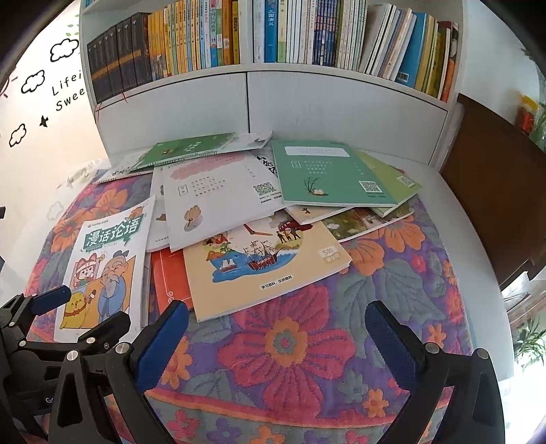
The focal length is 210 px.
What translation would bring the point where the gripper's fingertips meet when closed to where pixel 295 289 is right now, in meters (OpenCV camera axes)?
(0.019, 0.010, 0.075)

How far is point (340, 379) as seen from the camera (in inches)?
5.95

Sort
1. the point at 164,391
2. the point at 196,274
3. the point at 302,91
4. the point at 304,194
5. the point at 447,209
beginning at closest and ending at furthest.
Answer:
the point at 164,391
the point at 196,274
the point at 304,194
the point at 447,209
the point at 302,91

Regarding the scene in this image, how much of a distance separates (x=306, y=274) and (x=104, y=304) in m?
0.23

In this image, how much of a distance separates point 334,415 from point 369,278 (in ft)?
0.49

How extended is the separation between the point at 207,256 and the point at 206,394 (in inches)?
5.62

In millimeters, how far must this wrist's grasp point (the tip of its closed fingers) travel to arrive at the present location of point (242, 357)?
82

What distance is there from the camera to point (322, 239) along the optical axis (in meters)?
0.24

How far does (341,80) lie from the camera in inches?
12.93

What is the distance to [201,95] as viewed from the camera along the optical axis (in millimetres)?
380

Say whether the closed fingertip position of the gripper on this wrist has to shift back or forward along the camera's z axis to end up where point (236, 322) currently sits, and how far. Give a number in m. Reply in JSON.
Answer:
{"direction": "forward", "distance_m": 0.058}

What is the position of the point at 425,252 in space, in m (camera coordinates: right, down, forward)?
(0.207, 0.014, 0.236)

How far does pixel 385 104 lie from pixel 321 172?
0.27 meters

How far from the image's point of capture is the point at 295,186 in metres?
0.27

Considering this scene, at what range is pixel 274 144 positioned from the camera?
38.3 centimetres

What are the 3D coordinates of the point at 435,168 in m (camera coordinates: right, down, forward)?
(0.440, -0.202, 0.426)

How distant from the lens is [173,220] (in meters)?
0.24

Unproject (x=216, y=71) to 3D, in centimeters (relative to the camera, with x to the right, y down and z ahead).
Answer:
(-12.7, -37.1, 33.4)

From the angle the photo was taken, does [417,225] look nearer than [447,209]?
Yes

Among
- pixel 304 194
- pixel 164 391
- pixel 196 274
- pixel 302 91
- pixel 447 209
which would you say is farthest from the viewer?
pixel 302 91

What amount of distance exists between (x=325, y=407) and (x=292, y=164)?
12.75 inches

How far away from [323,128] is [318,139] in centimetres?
3.2

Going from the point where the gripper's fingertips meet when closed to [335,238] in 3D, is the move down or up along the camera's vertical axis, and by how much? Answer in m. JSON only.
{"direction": "up", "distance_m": 0.041}

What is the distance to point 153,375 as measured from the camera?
2.49 inches

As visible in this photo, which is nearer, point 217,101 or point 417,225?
point 417,225

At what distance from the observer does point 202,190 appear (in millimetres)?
279

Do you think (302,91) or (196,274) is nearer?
(196,274)
